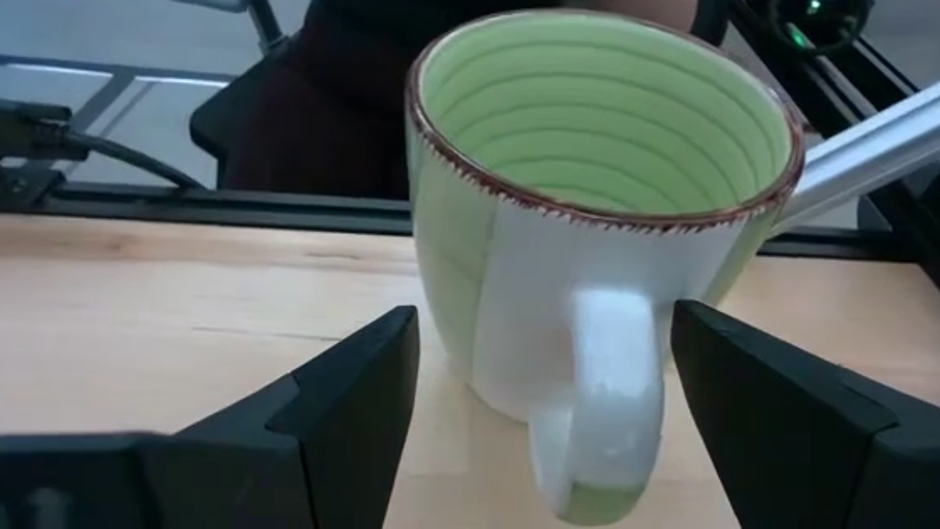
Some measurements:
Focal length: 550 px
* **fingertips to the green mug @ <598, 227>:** 0.02m
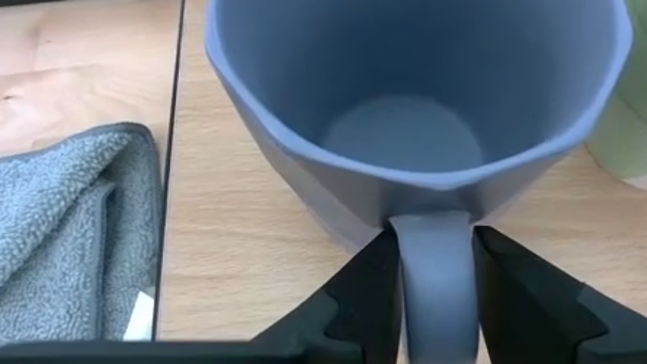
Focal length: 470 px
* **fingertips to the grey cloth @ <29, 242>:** 0.18m
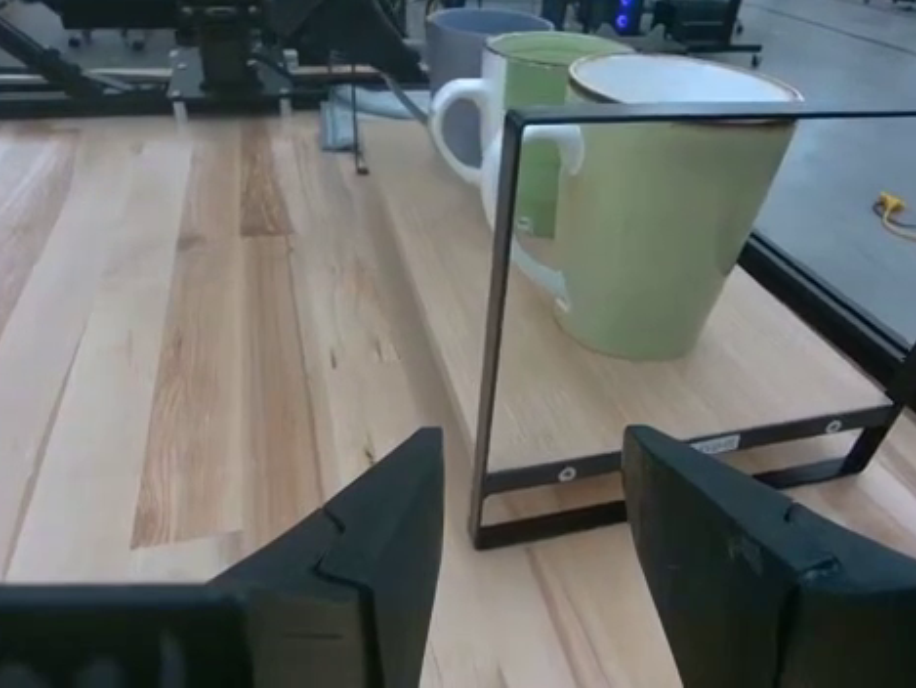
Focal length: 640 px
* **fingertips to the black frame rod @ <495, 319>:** 0.10m
